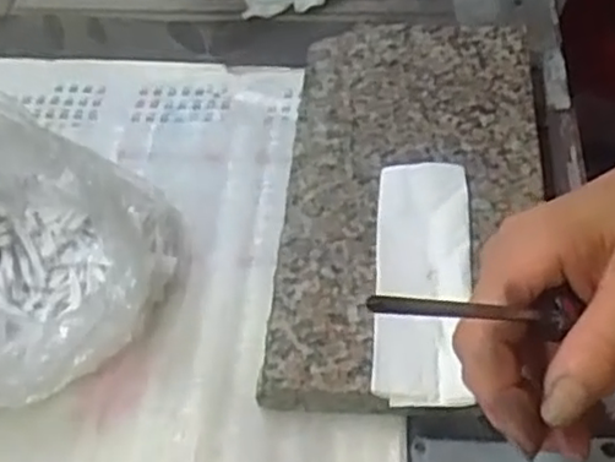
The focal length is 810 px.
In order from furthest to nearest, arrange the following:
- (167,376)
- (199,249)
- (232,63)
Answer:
(232,63)
(199,249)
(167,376)

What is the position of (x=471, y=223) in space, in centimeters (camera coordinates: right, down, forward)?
(8.1, -0.4, 39.7)

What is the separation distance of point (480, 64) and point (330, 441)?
0.24 metres

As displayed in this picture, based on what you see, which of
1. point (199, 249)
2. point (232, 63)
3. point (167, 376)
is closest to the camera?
point (167, 376)

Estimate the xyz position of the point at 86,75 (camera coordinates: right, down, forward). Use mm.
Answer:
(-140, -99, 531)

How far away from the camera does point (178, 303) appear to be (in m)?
0.42

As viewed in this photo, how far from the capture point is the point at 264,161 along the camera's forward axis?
18.71 inches

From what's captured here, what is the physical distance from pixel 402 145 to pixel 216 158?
0.11 metres

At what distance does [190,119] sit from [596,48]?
0.85m

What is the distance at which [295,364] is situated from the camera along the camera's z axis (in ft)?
1.20

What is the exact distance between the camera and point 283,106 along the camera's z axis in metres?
0.50

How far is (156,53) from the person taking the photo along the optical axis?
53.7cm

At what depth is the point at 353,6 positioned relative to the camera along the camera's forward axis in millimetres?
544

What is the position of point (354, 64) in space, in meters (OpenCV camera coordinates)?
(0.028, -0.097, 0.475)

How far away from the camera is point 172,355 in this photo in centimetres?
40.0

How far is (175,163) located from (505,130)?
189mm

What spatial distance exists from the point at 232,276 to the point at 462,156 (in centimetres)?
13.7

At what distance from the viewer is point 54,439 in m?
0.38

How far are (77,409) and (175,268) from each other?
3.20 inches

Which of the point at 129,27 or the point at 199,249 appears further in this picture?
the point at 129,27

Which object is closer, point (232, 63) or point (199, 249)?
point (199, 249)

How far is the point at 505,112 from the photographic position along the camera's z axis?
44.3 cm
